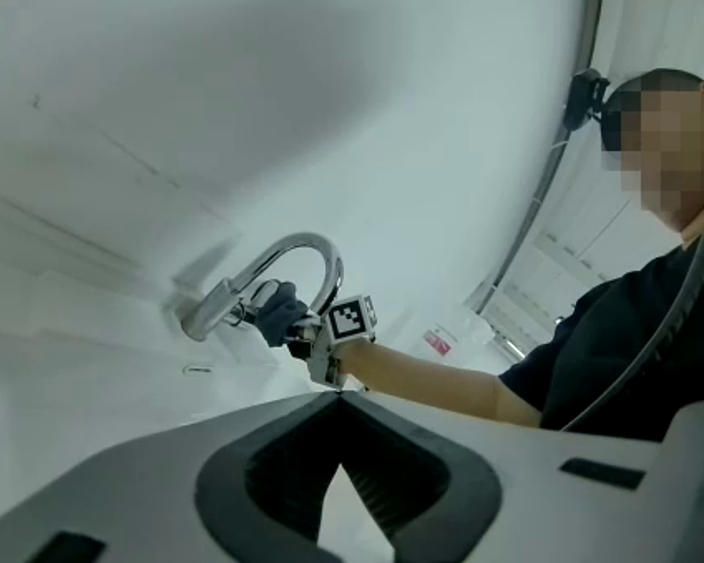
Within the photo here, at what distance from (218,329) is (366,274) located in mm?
474

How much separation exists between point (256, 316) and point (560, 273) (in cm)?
365.8

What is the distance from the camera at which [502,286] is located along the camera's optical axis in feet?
13.230

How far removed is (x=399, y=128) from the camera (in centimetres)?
46.7

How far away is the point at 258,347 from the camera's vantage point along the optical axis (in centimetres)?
50.9

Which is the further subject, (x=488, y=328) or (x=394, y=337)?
(x=394, y=337)

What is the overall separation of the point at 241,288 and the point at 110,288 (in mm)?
198

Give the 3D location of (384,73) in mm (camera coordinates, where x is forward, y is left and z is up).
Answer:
(356, -61, 359)

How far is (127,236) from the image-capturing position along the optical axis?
0.868 feet

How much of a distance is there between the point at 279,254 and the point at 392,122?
34.6 centimetres

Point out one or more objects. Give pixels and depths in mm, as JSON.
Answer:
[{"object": "faucet", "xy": [304, 239], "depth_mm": 352}, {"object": "cloth", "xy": [278, 309], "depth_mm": 430}]

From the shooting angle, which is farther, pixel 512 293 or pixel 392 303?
pixel 512 293

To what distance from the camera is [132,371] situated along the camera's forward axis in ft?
0.832

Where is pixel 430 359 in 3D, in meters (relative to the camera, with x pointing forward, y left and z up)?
(1.159, -0.379, -0.376)

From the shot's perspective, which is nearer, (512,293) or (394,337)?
(394,337)

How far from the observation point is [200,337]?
14.56 inches

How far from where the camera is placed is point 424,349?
3.933 feet

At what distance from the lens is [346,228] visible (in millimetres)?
570
